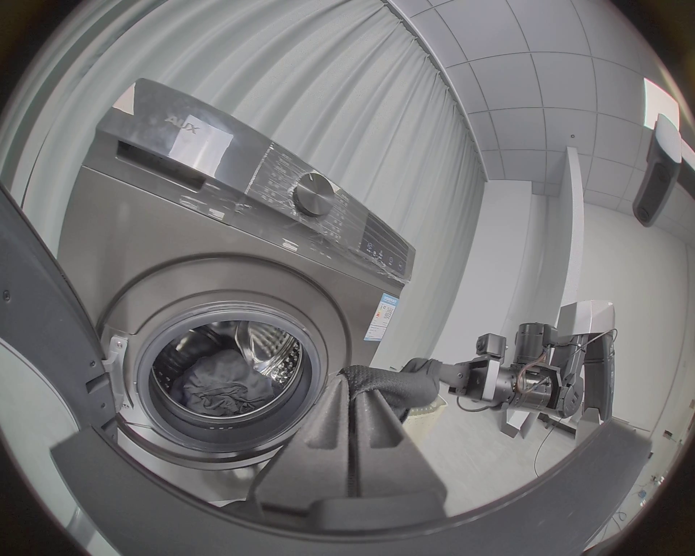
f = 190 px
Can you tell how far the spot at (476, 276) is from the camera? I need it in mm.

2128 millimetres from the camera.

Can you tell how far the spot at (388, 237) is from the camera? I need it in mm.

364 millimetres from the camera.

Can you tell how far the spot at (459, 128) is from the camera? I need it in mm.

1554 millimetres from the camera.

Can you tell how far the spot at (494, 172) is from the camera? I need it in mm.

2107 millimetres from the camera.

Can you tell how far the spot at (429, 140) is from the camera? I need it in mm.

1247 millimetres from the camera.

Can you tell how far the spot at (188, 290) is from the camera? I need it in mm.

190 millimetres from the camera.

